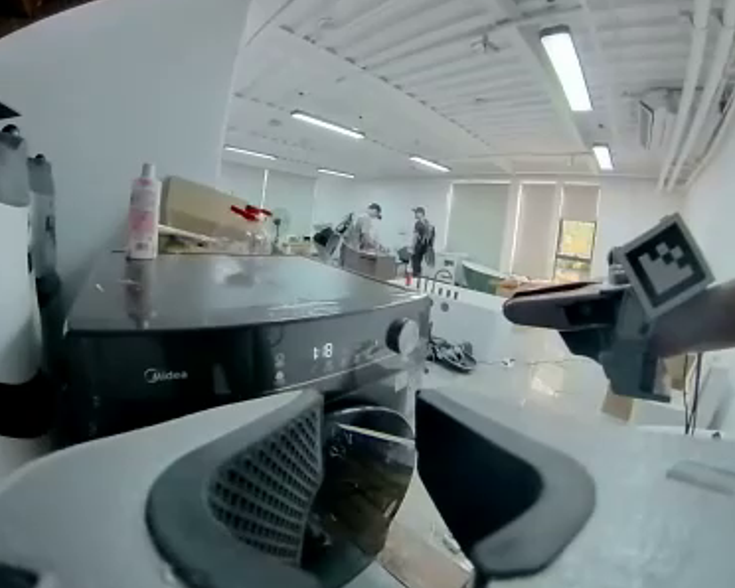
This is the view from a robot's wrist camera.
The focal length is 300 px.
Is distance camera to the dial at (409, 338) smaller than 20 centimetres?
No
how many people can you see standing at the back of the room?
There are two people at the back of the room.
Distance of point (305, 166) from the lens? No need to be exact. Spell it out.
Five hundred eighty-three centimetres
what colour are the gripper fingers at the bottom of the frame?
The gripper fingers are black.
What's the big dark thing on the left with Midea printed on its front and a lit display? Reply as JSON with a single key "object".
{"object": "Midea washing machine or dryer"}
